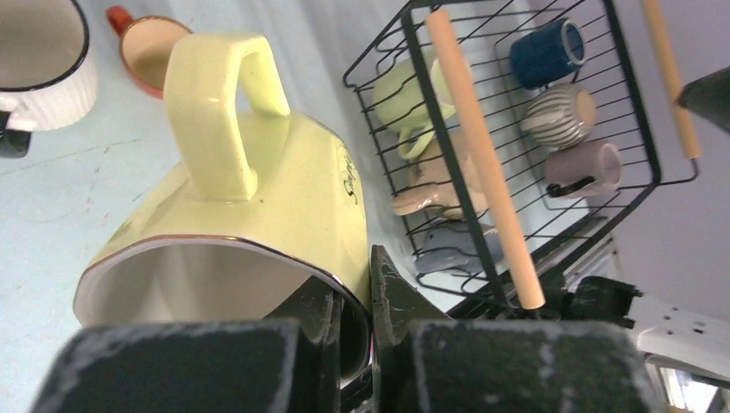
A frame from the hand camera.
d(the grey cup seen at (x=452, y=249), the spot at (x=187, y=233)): 36.4 cm.
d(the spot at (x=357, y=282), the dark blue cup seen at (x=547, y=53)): 59.6 cm.
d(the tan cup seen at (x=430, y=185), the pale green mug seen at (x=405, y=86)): 10.9 cm.
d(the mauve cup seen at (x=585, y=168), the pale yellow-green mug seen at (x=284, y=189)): 58.9 cm.
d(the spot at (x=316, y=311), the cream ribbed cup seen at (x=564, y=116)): 59.2 cm.
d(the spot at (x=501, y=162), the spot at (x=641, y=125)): 22.0 cm.
